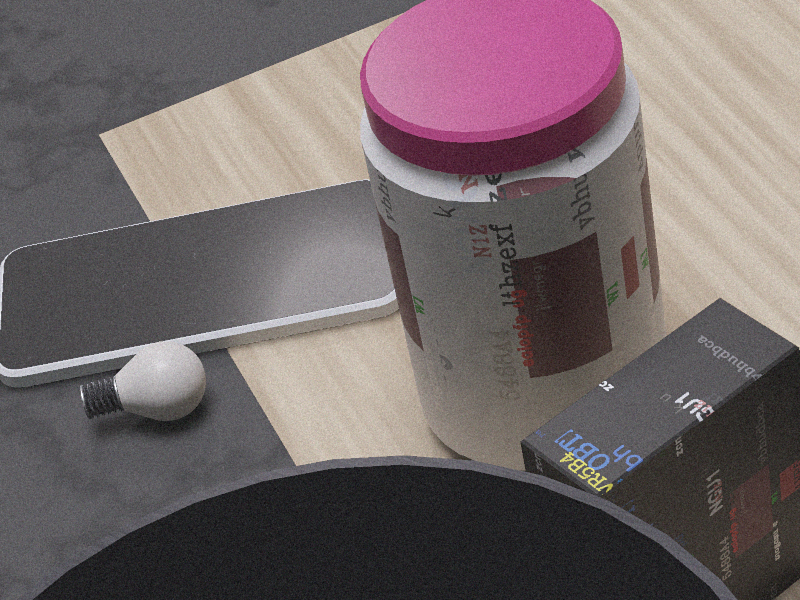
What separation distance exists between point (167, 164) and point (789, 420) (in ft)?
1.031

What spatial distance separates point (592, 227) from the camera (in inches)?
23.01

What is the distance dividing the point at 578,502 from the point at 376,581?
69mm

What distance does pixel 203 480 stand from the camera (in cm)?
67.0

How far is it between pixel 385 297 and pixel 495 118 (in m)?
0.155

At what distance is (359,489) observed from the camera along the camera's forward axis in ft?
1.667

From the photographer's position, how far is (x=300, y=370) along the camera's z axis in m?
0.700

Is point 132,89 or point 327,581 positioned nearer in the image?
point 327,581

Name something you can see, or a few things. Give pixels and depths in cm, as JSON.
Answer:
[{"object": "phone", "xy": [193, 283], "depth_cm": 72.8}]

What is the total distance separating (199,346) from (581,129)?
0.636ft

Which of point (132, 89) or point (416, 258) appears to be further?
point (132, 89)

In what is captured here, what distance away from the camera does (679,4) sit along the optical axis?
0.816 m

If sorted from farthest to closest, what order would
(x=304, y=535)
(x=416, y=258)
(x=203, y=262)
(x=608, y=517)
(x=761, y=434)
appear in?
(x=203, y=262) > (x=416, y=258) > (x=761, y=434) > (x=304, y=535) > (x=608, y=517)

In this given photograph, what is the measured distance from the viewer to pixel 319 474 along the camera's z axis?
19.88 inches

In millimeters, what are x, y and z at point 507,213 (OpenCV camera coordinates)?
(29, -23, 572)

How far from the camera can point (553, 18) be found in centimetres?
59.2

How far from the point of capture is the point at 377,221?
2.417ft

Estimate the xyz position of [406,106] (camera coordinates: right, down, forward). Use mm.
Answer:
(2, -52, 573)
